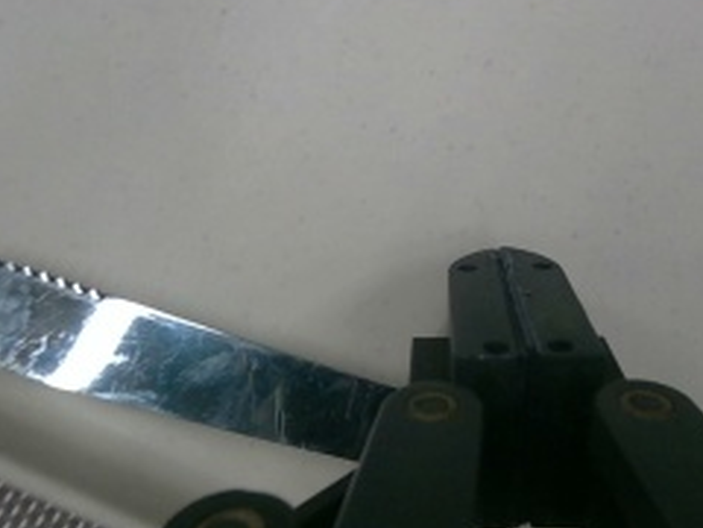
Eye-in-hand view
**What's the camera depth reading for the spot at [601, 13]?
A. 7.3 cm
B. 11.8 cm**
B

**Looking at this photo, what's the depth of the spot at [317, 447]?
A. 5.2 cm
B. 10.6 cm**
B

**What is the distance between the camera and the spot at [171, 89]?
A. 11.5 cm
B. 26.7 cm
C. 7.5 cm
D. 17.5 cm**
A

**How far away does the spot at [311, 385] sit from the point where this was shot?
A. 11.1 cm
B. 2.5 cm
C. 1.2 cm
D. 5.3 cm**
A

